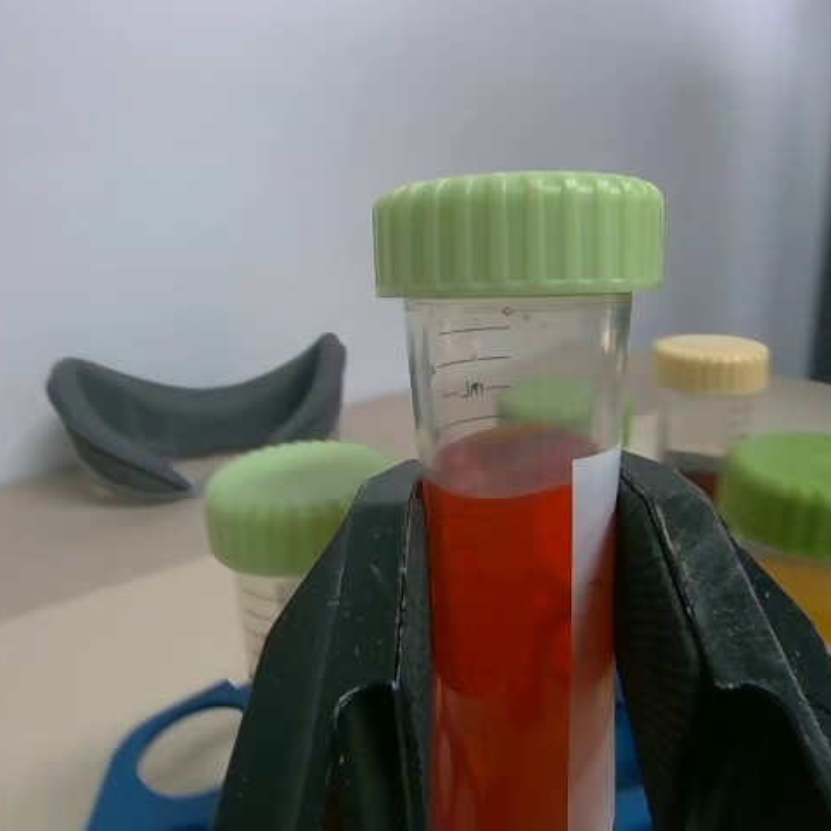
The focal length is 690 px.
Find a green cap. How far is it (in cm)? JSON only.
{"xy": [494, 234], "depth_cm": 6.6}
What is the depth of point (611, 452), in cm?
7.7
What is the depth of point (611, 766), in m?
0.090
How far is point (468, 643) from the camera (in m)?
0.080
